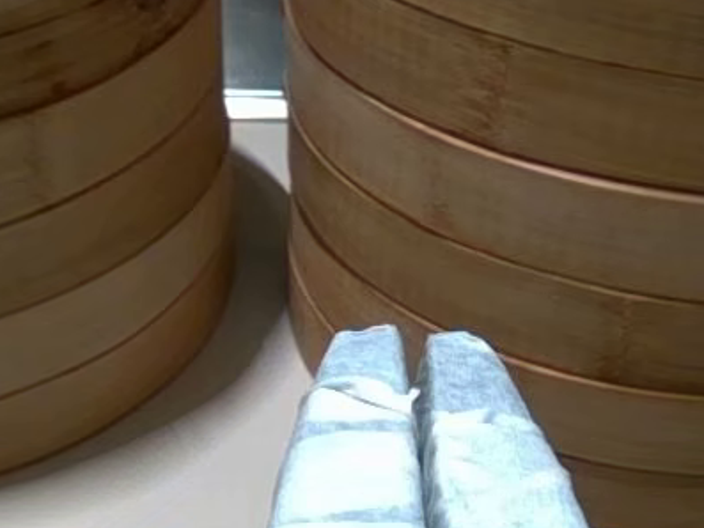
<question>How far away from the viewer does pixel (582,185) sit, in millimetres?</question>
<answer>293mm</answer>
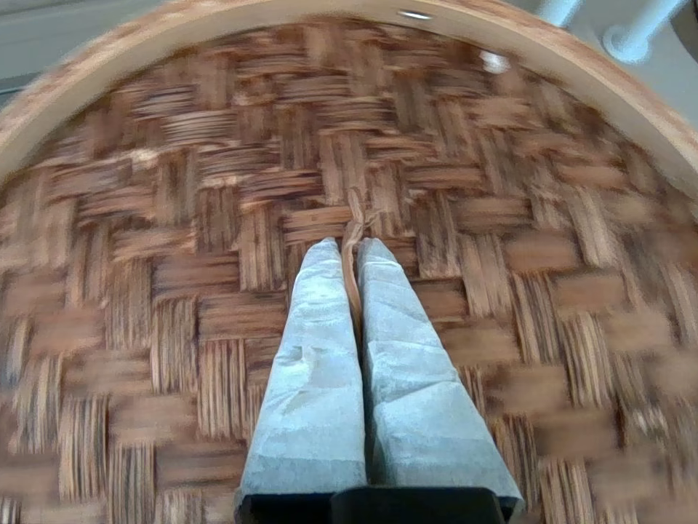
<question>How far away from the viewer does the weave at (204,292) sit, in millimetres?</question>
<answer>149mm</answer>
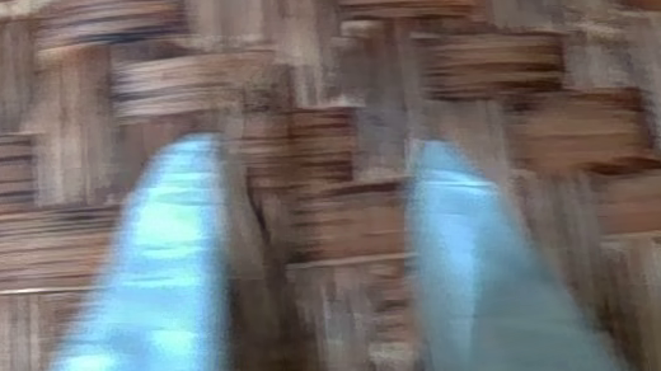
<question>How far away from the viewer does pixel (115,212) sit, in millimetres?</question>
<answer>145mm</answer>
